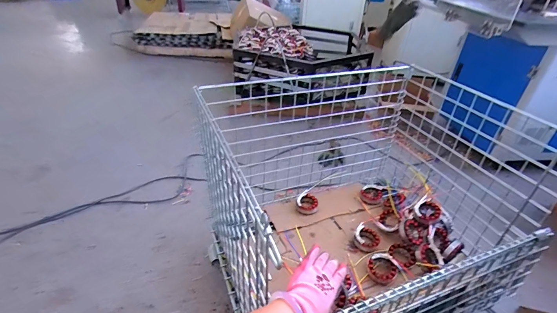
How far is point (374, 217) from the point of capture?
1117 millimetres

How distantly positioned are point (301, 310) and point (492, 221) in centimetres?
77.8

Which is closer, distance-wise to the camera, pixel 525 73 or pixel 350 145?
pixel 350 145

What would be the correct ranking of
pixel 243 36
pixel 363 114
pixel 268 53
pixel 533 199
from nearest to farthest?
pixel 533 199 → pixel 363 114 → pixel 268 53 → pixel 243 36

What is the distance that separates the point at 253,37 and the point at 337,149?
1.368 meters

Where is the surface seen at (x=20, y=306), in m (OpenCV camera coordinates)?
(-0.806, 0.469, 0.963)

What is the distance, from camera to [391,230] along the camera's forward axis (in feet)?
3.465

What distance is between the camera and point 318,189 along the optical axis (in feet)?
4.151

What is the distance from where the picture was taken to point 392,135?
124.3 cm

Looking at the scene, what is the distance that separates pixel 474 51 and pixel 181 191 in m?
1.624

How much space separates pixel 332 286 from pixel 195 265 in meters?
0.733

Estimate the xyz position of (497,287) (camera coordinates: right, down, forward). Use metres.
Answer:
(0.594, 0.356, 0.835)

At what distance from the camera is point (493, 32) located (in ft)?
3.567

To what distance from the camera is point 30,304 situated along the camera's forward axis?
0.968m

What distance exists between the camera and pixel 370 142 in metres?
1.234

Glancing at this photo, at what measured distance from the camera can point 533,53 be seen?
129.7 cm

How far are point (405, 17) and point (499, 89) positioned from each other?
2.014 feet

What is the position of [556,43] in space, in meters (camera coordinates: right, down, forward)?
(1.075, -0.435, 1.188)

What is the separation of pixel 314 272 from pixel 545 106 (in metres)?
1.481

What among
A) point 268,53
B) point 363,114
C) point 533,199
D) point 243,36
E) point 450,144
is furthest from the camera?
point 243,36

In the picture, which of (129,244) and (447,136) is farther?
(129,244)

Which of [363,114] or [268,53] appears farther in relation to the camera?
[268,53]

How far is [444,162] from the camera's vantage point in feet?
3.406
